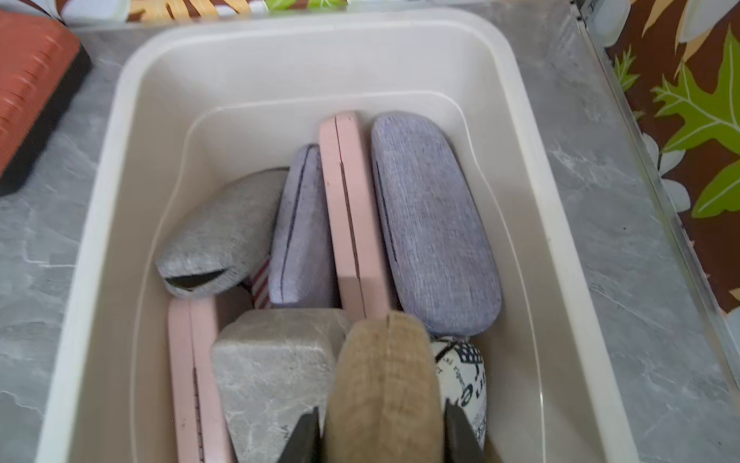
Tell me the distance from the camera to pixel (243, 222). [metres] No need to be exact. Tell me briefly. Looks like 0.21m.
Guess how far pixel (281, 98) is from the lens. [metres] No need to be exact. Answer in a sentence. It's roughly 0.25m from the lens.
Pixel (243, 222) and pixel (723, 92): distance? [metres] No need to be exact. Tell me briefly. Estimated: 0.46m.
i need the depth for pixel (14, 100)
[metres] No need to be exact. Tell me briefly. Somewhere near 0.35m.
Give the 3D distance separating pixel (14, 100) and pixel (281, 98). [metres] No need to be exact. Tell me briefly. Somewhere around 0.31m.
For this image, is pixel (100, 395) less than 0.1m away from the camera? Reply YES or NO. NO.
